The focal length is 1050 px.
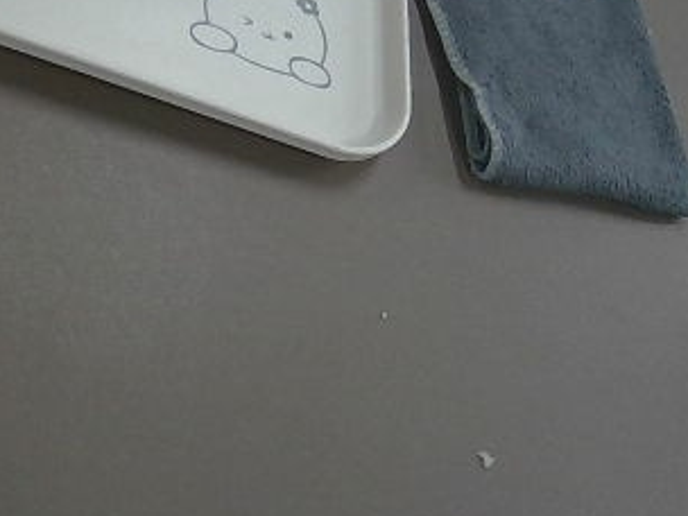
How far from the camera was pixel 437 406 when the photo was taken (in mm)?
370

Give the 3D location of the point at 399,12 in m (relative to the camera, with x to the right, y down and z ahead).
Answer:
(0.022, -0.100, 0.434)

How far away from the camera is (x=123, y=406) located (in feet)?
1.00

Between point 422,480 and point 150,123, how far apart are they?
150mm

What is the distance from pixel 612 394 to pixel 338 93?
154 millimetres

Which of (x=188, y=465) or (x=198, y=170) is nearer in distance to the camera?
(x=188, y=465)

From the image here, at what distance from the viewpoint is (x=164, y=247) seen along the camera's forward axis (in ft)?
1.10

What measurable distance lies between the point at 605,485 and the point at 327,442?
11.5 cm

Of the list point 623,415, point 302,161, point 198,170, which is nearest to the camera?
point 198,170

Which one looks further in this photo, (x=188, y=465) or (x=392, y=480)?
(x=392, y=480)

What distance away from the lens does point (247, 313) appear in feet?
1.13

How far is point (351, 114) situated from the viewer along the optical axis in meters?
0.41

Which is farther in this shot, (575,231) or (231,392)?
(575,231)

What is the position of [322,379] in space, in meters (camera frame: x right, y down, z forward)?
(-0.007, 0.040, 0.348)

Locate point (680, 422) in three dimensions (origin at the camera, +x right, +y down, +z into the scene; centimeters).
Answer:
(12.8, 6.3, 43.1)

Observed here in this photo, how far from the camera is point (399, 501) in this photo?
34.5 cm

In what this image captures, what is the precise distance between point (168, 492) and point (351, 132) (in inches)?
6.31

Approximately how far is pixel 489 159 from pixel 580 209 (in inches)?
2.18

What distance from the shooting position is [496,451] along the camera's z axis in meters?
0.38

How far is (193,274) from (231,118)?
0.06m

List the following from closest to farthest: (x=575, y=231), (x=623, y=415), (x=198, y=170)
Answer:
(x=198, y=170), (x=623, y=415), (x=575, y=231)

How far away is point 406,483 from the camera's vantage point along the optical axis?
0.35 m

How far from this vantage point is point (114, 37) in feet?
1.18
